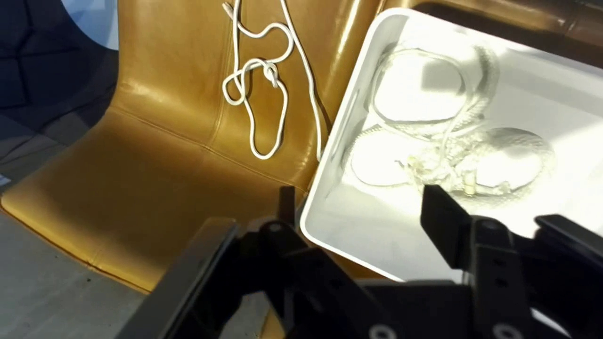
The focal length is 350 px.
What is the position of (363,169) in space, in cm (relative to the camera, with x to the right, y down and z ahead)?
(10.2, 0.0, 56.5)

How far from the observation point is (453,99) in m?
0.481

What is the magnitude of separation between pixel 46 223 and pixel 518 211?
26.49 inches

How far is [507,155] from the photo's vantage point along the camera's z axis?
19.10 inches

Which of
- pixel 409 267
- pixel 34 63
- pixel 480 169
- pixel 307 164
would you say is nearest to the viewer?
pixel 409 267

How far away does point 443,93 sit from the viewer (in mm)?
482

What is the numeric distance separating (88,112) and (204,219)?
1549 millimetres

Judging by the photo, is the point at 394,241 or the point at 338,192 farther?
the point at 338,192

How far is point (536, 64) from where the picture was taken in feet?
1.410

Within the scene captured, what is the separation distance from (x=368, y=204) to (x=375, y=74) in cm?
20.3

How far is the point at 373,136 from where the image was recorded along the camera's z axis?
1.765 feet

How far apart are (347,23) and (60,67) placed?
5.726 feet

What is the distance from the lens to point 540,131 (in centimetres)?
46.2

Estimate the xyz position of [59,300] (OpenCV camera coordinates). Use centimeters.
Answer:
(-36.5, 19.8, 52.3)

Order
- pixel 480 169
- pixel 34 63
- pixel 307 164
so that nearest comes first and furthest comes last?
pixel 480 169, pixel 307 164, pixel 34 63

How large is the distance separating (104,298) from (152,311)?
0.566 meters

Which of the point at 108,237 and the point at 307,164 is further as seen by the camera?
the point at 307,164

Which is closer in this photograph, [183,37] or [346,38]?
[346,38]

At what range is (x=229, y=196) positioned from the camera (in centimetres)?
57.7

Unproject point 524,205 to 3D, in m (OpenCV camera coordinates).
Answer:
(0.324, 0.051, 0.501)

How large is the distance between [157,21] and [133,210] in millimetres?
324

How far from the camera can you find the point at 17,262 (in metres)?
0.553

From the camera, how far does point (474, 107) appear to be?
476 mm
